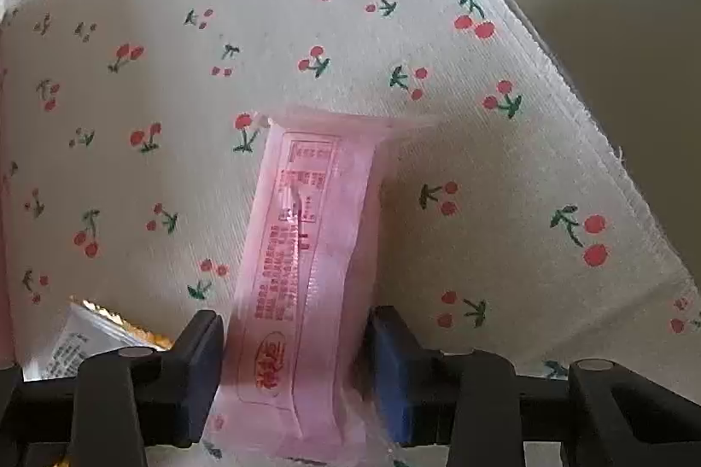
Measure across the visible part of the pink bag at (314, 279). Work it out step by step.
Real size ~ 7.9 cm
Edges: (289, 456), (339, 114)
Size in the image = sqrt((339 - 289)**2 + (456 - 114)**2) = 346 px
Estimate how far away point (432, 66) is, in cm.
19.4
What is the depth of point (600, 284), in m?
0.145
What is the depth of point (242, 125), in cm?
21.5
